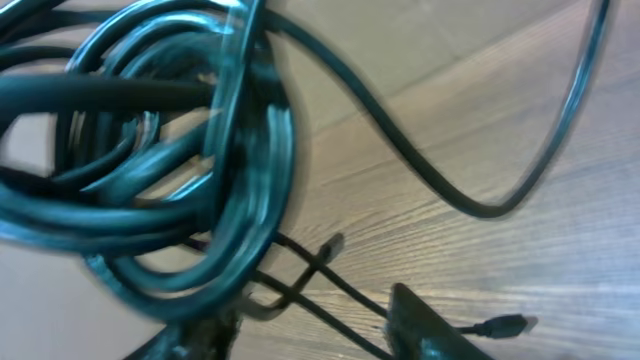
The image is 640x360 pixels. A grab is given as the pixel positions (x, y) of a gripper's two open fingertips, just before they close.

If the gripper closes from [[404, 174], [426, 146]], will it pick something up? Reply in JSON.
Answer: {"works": true}

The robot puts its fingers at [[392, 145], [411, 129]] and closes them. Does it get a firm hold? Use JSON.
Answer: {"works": false, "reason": "off_balance"}

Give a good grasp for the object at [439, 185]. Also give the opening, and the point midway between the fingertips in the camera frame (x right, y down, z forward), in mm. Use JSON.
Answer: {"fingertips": [[405, 168], [426, 149]], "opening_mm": 41, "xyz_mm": [147, -28, 484]}

